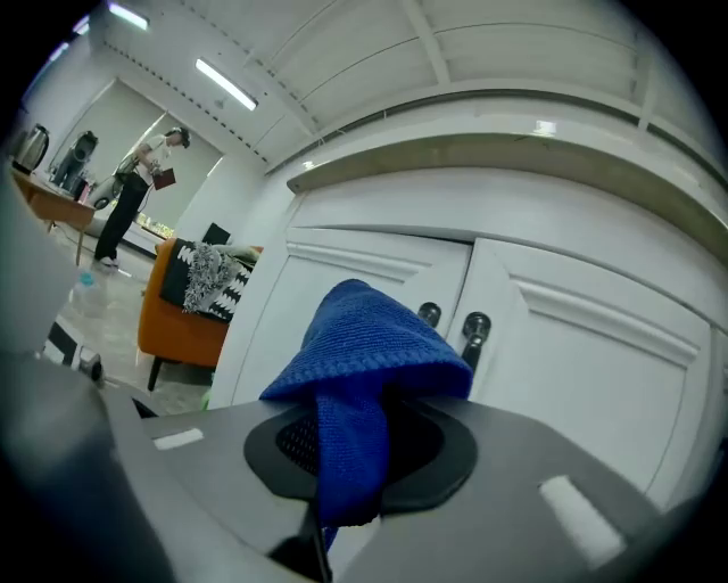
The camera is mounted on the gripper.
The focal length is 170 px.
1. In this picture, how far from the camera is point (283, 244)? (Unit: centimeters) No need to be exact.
I'd estimate 26cm.
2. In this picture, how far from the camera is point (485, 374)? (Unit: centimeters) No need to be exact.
I'd estimate 9cm.
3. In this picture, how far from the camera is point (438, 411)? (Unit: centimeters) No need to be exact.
I'd estimate 6cm.
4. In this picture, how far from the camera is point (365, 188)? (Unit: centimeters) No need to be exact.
I'd estimate 21cm.
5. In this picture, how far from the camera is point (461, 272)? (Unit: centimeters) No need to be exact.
I'd estimate 12cm.
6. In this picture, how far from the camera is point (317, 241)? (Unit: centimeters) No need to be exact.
I'd estimate 22cm.
